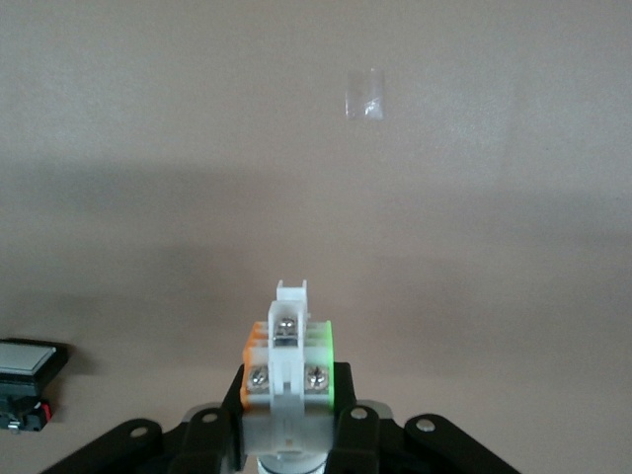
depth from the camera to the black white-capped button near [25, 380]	0.234 m.
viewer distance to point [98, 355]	0.262 m.
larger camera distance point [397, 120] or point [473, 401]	Point [473, 401].
